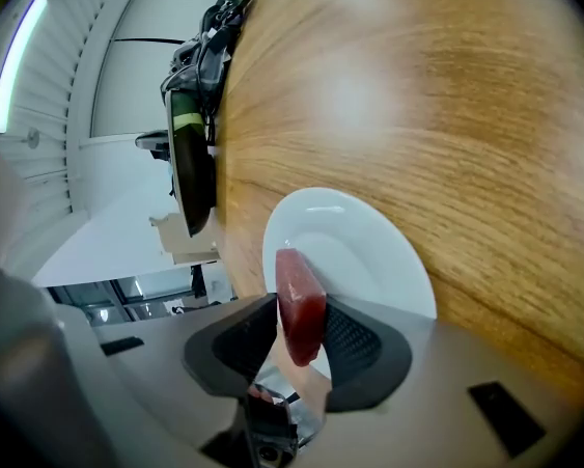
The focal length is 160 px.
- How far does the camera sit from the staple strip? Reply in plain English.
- I can't answer that: there isn't a staple strip in the photo.
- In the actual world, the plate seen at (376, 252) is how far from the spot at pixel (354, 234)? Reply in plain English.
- I get 1.5 cm.
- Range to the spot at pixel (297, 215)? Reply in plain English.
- 11.6 cm.
